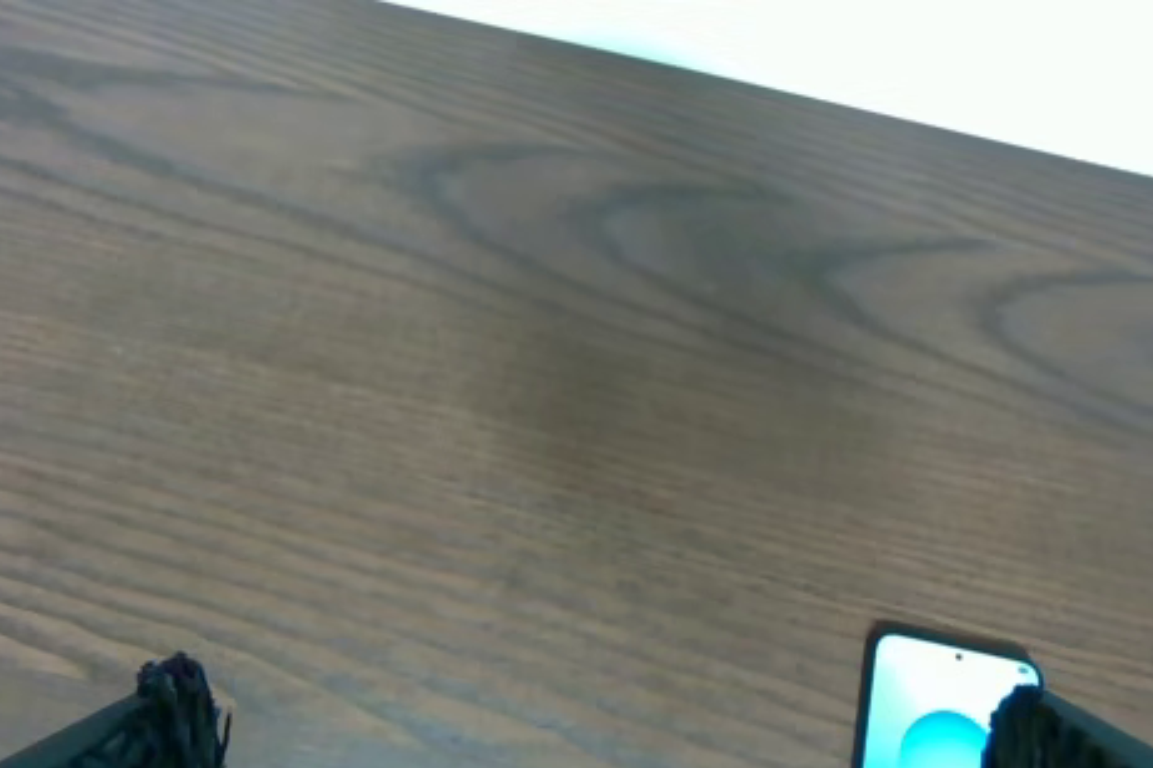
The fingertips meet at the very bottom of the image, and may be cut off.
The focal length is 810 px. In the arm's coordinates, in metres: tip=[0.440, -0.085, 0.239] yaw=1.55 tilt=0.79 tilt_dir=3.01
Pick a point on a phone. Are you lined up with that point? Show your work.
Phone: pixel (937, 674)
Going straight down, the gripper lands at: (527, 725)
Gap right in the picture ≈ 0.171 m
Gap up in the picture ≈ 0.022 m
Picture right, in the arm's axes = (cos(yaw), sin(yaw)) = (cos(1.55), sin(1.55)) = (0.021, 1.000)
Picture up, in the arm's axes = (-sin(yaw), cos(yaw)) = (-1.000, 0.021)
Move = gap right * picture right + gap up * picture up = 0.171 * (0.021, 1.000) + 0.022 * (-1.000, 0.021) = (-0.018, 0.171) m
Goal = tip + move = (0.440, -0.085) + (-0.018, 0.171) = (0.422, 0.086) m
Length of the move = sqrt((-0.018)^2 + 0.171^2) = 0.172 m
Lined up (within 0.02 m)? 0.172 >= 0.02, so no
